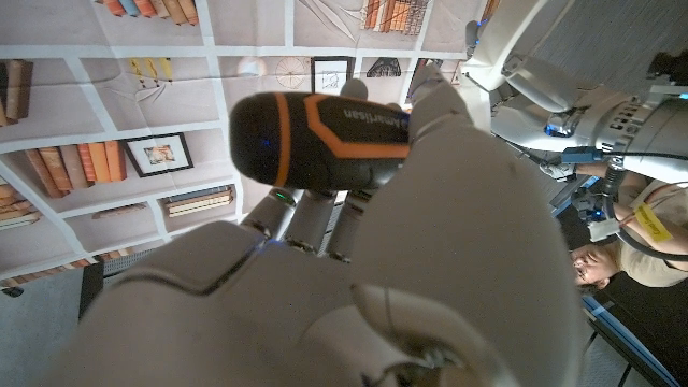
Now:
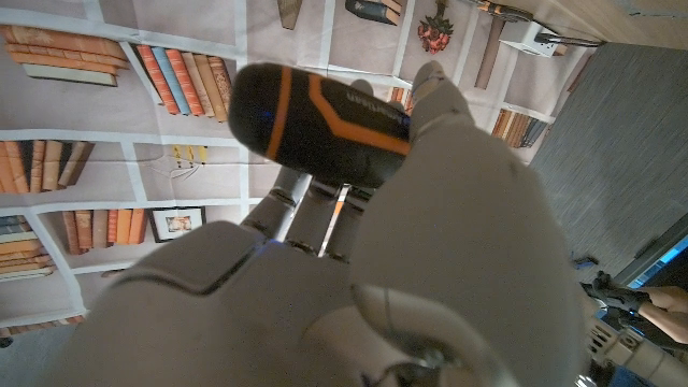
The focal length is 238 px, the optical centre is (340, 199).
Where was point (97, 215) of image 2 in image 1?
[66, 152]
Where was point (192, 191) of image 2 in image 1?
[166, 116]
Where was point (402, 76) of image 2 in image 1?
out of view
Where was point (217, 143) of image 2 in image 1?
[181, 53]
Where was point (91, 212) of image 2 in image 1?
[58, 149]
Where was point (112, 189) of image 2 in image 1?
[73, 120]
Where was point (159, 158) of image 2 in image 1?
[117, 77]
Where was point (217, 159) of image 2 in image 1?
[185, 74]
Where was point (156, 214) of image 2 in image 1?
[132, 145]
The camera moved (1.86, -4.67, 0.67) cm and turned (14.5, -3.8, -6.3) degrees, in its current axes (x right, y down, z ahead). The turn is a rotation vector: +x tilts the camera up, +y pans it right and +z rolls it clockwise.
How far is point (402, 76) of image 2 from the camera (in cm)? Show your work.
In image 1: out of view, so can't triangulate
Depth: about 54.1 cm
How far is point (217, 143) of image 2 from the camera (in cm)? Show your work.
In image 1: (181, 53)
Lens distortion: small, but non-square pixels can throw off triangulation
Depth: about 47.7 cm
